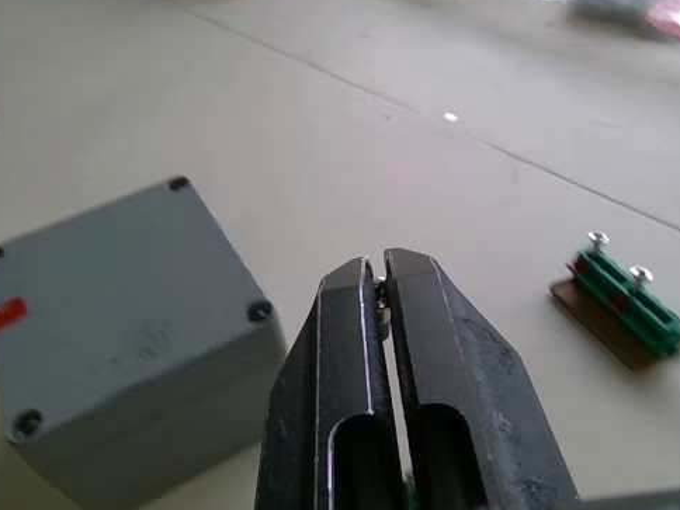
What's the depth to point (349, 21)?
Roughly 386 millimetres.
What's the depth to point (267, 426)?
Roughly 70 millimetres.
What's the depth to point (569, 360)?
Roughly 194 millimetres.
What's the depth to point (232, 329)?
Roughly 144 millimetres.
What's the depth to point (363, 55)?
Roughly 351 millimetres.
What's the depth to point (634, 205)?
Roughly 253 millimetres.
